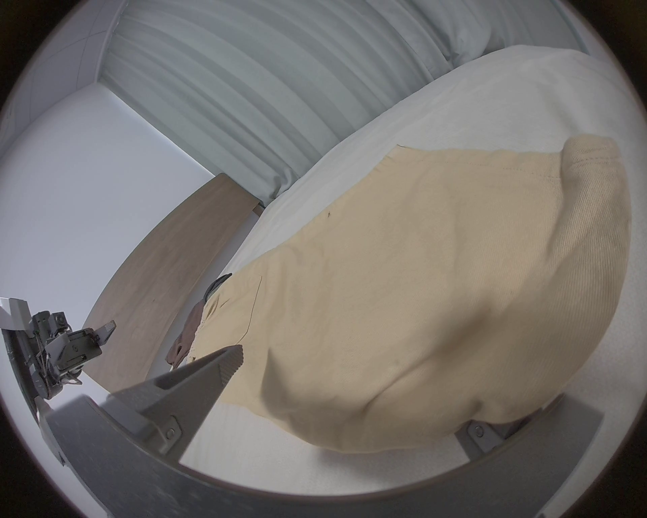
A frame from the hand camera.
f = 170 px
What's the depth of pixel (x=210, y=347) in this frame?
around 19.1 cm
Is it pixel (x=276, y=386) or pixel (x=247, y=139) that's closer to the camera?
pixel (x=276, y=386)
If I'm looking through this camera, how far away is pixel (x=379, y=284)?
around 9.6 cm
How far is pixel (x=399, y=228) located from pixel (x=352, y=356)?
around 9.0 cm
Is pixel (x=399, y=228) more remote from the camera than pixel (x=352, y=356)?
yes
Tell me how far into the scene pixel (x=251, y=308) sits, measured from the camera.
around 19.6 cm
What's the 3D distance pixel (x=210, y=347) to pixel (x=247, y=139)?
around 123.8 cm
